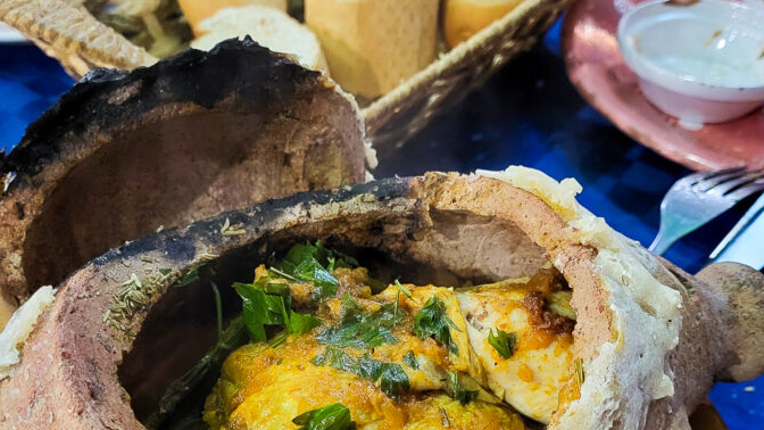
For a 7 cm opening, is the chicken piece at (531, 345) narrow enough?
Yep.
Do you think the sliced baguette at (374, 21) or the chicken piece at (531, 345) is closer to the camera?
The chicken piece.
